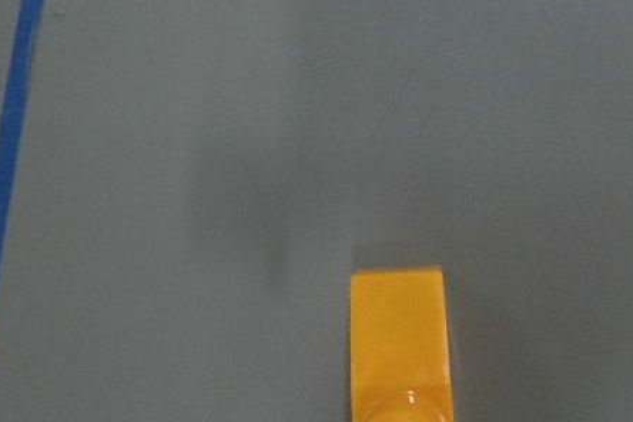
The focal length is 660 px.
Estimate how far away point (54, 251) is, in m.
0.251
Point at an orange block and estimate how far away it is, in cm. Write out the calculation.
Position in the image: (402, 341)
Endpoints: (351, 371), (450, 367)
Apparent size = sqrt((450 - 351)^2 + (371 - 367)^2) = 99 px
Physical size: about 3.0 cm
Depth = focal length * physical size / apparent size = 660 * 3.0 / 99 = 20.0 cm
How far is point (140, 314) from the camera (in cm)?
24.6
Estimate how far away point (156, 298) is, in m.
0.246
